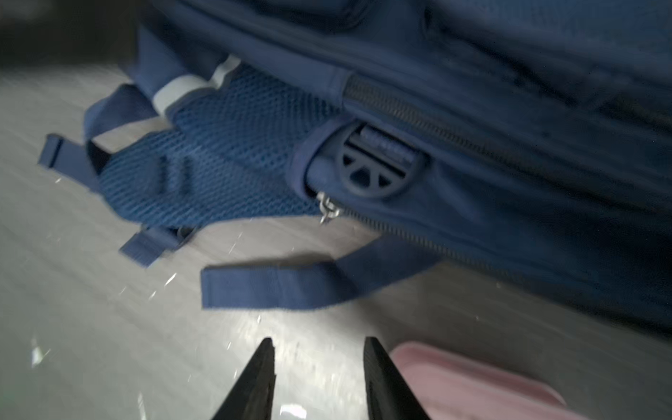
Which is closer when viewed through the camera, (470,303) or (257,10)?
(257,10)

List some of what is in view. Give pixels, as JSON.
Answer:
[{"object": "zip puller", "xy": [329, 210]}]

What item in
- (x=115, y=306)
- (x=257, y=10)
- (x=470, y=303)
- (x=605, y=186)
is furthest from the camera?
(x=115, y=306)

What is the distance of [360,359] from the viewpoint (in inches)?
5.40

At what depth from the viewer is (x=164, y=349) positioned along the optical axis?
0.515ft

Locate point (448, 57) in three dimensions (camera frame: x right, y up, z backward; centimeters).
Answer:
(4.2, 5.3, -9.3)

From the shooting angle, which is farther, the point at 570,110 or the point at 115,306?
the point at 115,306

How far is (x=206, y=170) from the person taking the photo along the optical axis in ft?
0.44

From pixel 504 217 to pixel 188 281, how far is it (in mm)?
179

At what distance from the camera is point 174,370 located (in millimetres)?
154

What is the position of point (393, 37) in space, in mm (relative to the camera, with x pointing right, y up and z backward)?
(22, 63, -96)

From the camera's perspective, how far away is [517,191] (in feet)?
0.29

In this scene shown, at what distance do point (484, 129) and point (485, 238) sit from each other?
0.04m

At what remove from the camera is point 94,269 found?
171 mm

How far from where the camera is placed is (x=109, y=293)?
167 millimetres

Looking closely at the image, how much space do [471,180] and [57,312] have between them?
0.29m

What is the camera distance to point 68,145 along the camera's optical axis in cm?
18.3

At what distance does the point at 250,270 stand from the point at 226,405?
0.303 ft
